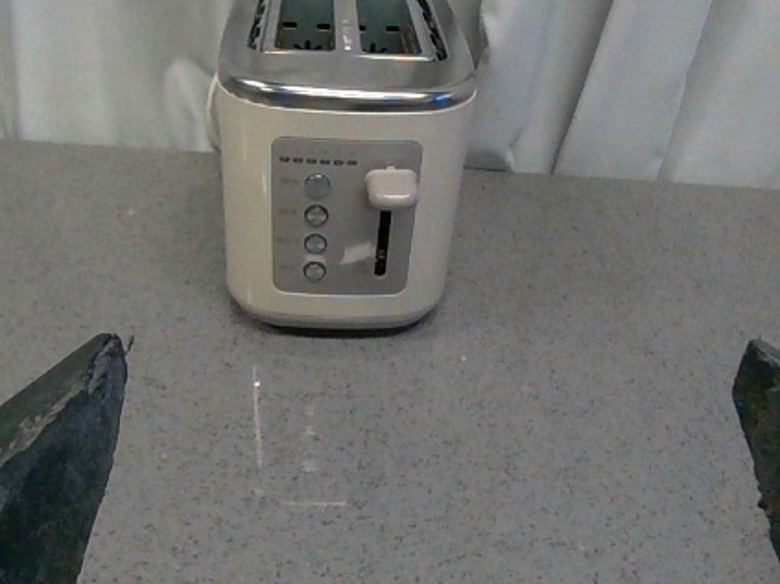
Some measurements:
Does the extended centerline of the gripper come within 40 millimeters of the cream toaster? No
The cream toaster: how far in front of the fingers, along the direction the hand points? For the fingertips to be even with the cream toaster, the arm must advance 298 millimeters.
